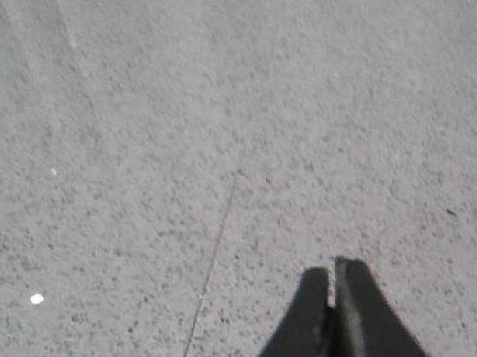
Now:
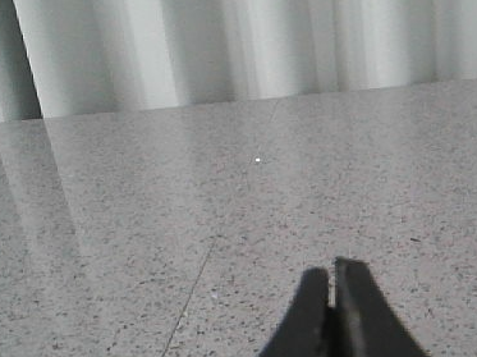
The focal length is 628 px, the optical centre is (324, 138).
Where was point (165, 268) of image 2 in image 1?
[184, 214]
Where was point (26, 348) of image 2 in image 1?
[44, 315]
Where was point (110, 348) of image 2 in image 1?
[132, 329]
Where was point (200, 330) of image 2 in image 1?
[224, 317]
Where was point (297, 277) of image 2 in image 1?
[325, 251]
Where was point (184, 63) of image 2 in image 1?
out of view
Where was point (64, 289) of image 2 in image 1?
[78, 231]
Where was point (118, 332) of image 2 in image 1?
[139, 306]
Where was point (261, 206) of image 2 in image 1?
[285, 131]
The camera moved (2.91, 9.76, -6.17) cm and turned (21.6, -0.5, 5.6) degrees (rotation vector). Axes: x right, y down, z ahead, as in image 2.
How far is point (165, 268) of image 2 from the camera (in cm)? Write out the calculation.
Match in image 1: (184, 214)
Lens distortion: small
Without the rotation = (184, 214) rotated by (-21.6, 0.5, -5.6) degrees = (193, 494)
Disparity in y = 494 - 268 = 226 px
Pixels from centre = 494 - 138 = 356 px
Depth = (focal length × move down - pixels from centre × move ahead) / disparity = (628 × 9.76 - 356 × (-6.17)) / 226 = (6129.28 - (-2196.52)) / 226 = 8325.8 / 226 = 36.8 cm
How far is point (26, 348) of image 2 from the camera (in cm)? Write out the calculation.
Match in image 1: (44, 315)
Lens distortion: small
Without the rotation = (44, 315) rotated by (-21.6, 0.5, -5.6) degrees = (25, 651)
Disparity in y = 651 - 348 = 303 px
Pixels from centre = 651 - 138 = 513 px
Depth = (focal length × move down - pixels from centre × move ahead) / disparity = (628 × 9.76 - 513 × (-6.17)) / 303 = (6129.28 - (-3165.21)) / 303 = 9294.49 / 303 = 30.7 cm
